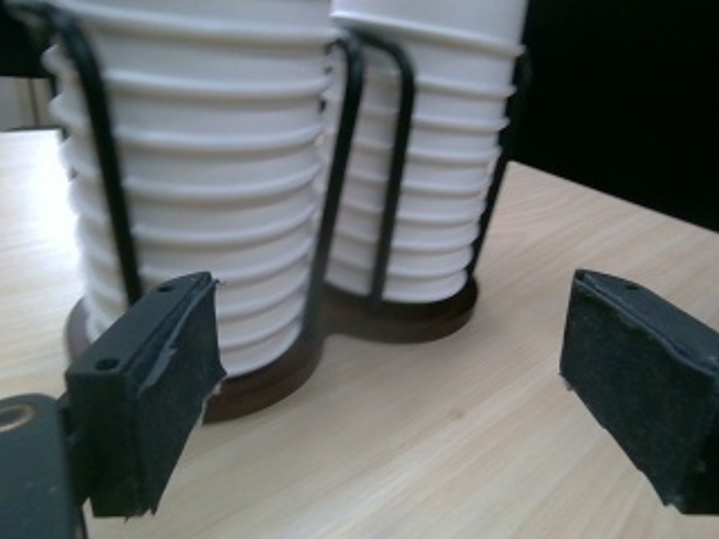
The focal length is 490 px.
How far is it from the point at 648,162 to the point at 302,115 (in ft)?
2.522

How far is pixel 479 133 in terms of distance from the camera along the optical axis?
206mm

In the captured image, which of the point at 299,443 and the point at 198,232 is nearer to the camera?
the point at 198,232

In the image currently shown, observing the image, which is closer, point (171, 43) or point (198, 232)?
point (171, 43)

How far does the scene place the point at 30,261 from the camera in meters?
0.247

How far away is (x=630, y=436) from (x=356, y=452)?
10.9 cm

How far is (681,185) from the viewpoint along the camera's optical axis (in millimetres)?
735

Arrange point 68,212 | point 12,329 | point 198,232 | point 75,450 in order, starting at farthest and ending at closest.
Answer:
point 68,212 → point 12,329 → point 198,232 → point 75,450

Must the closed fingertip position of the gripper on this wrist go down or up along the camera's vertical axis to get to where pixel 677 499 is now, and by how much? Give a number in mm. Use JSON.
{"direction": "down", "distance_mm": 26}

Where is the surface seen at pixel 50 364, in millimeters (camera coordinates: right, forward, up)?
(-122, 187, -38)

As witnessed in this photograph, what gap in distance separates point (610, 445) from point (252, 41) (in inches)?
7.63

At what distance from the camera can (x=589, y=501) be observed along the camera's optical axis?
0.557 ft

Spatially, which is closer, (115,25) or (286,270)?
(115,25)

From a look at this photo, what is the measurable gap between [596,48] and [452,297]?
0.701 meters

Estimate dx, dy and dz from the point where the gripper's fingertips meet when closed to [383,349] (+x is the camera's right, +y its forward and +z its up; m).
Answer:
(0.005, 0.113, -0.029)

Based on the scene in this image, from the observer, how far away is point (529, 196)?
0.465 m

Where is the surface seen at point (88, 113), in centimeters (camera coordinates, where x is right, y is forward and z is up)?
(-6.9, 12.2, 4.0)

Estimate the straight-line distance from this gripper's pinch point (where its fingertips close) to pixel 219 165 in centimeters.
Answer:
6.4

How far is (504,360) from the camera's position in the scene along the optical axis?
0.234m

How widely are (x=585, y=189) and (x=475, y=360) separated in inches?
14.14

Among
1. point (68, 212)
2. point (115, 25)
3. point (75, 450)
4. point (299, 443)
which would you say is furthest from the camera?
point (68, 212)

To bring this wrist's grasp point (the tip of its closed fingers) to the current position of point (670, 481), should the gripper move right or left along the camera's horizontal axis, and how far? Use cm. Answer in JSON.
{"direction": "right", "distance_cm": 4.0}

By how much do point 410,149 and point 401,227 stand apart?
1.36 inches

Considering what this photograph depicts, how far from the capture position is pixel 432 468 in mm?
172

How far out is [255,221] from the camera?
154 millimetres

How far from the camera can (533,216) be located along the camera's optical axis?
41.7 cm

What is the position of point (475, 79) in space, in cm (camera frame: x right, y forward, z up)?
(4.5, 19.3, 7.5)
